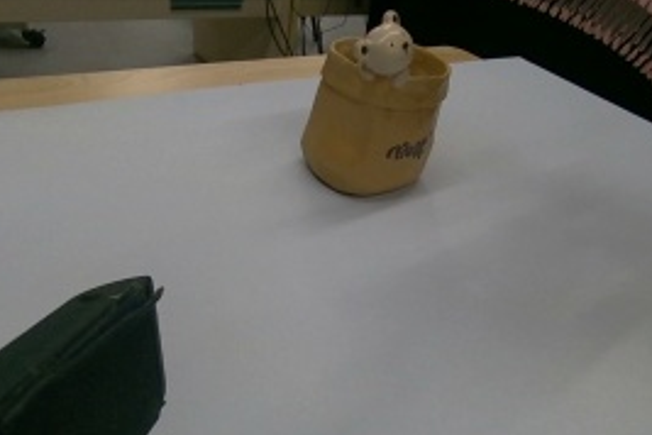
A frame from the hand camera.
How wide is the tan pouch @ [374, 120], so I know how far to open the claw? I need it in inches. 2.9 in
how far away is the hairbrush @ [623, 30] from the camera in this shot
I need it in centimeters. 23.5 cm
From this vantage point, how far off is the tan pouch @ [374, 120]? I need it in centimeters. 30.2 cm
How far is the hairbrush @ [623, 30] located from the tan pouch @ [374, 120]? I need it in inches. 5.1 in
